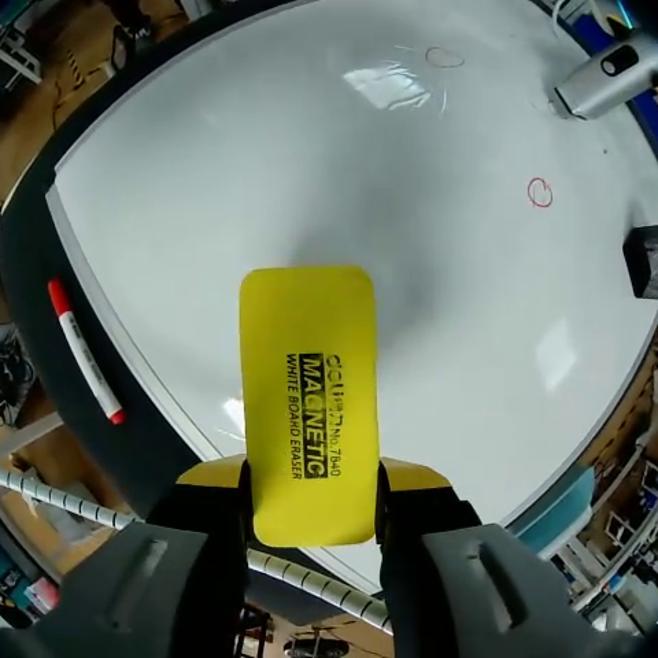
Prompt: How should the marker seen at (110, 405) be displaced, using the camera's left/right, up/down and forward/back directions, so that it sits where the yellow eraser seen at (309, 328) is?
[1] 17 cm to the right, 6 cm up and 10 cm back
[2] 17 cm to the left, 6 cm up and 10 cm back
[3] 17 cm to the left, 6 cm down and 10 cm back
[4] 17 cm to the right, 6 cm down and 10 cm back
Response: 1

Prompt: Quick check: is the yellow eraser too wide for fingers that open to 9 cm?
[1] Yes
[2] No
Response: 2

